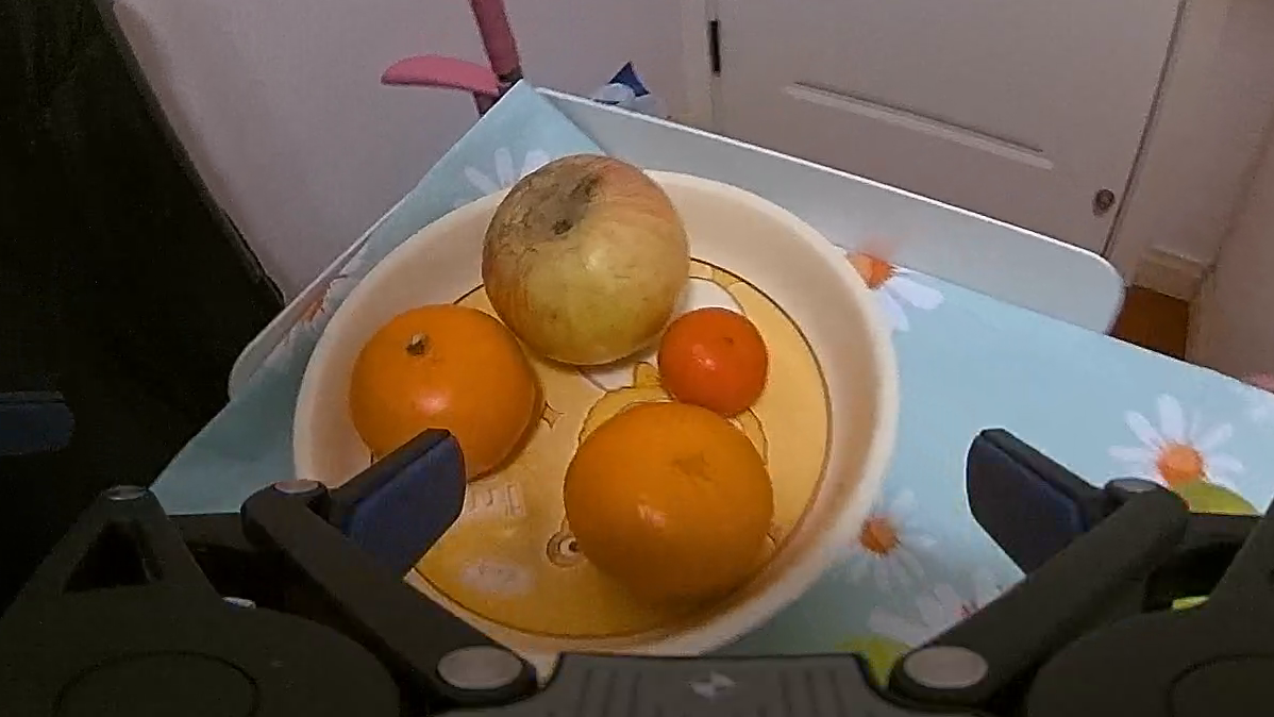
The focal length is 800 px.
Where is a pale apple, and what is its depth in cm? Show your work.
Location: (586, 256)
Edge pixels: (540, 357), (628, 164)
Span in the image = √((628 - 540)² + (357 - 164)²) = 212 px
Real span ≈ 7.1 cm
Distance = focal length × real span / span in the image = 800 × 7.1 / 212 = 26.8 cm
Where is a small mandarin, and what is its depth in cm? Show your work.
Location: (713, 357)
Edge pixels: (662, 341), (767, 376)
Span in the image = √((767 - 662)² + (376 - 341)²) = 111 px
Real span ≈ 3.6 cm
Distance = focal length × real span / span in the image = 800 × 3.6 / 111 = 25.9 cm
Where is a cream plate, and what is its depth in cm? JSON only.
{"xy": [859, 340], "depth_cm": 25.8}
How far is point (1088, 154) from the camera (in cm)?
116.4
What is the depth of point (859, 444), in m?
0.233
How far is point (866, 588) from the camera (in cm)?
22.7
